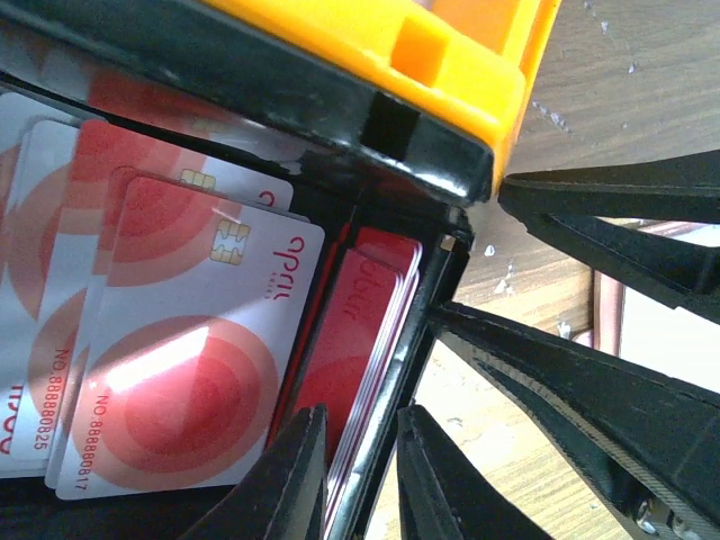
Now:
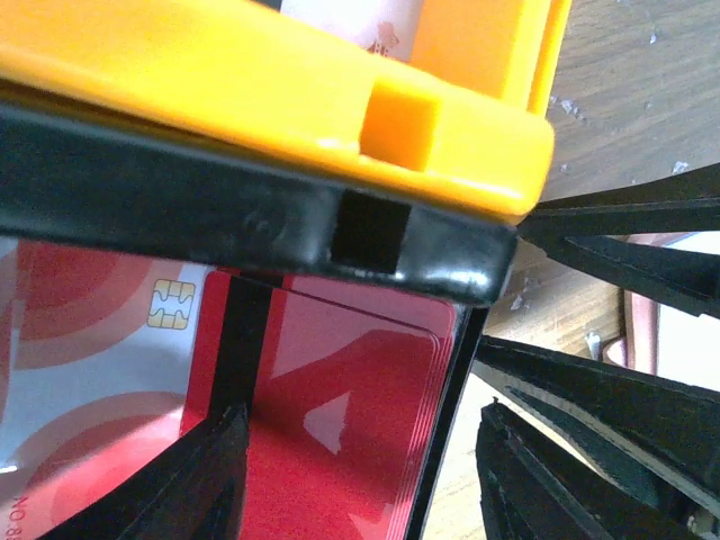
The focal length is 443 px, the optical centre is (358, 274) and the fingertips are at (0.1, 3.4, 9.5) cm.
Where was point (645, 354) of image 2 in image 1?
[609, 346]
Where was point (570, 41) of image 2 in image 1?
[562, 63]
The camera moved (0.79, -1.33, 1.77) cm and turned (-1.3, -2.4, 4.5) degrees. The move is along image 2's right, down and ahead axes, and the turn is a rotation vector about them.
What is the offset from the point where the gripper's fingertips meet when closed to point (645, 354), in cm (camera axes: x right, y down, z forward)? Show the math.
In image 1: (609, 346)
Lens distortion: small
Without the rotation = (609, 346) rotated by (1.3, 2.4, -4.5) degrees = (638, 316)
Disparity in y = 316 - 354 = -38 px
Pixels from centre = 316 - 274 = 42 px
Depth = (focal length * move down - pixels from centre * move ahead) / disparity = (443 * (-1.33) - 42 * 1.77) / (-38) = (-589.19 - 74.34) / (-38) = -663.53 / (-38) = 17.5 cm
Right of the camera = (x - centre x) * depth / focal length = (645 - 358) * 17.5 / 443 = 11.3 cm
Down from the camera = (y - centre y) * depth / focal length = (354 - 274) * 17.5 / 443 = 3.2 cm
Offset = (right, down, depth) - fingertips = (11.3, 3.2, 17.5) - (0.1, 3.4, 9.5) = (11.2, -0.2, 8.0) cm
Between the fingers? no
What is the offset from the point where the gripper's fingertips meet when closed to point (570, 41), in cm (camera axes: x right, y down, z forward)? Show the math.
In image 1: (562, 63)
Lens distortion: small
Without the rotation = (562, 63) rotated by (1.3, 2.4, -4.5) degrees = (569, 30)
Disparity in y = 30 - 41 = -11 px
Pixels from centre = 30 - 274 = -244 px
Depth = (focal length * move down - pixels from centre * move ahead) / disparity = (443 * (-1.33) - (-244) * 1.77) / (-11) = (-589.19 - (-431.88)) / (-11) = -157.31 / (-11) = 14.3 cm
Right of the camera ~ 7.0 cm
Down from the camera ~ -7.7 cm
Offset = (right, down, depth) - fingertips = (7.0, -7.7, 14.3) - (0.1, 3.4, 9.5) = (6.9, -11.1, 4.8) cm
Between the fingers? no
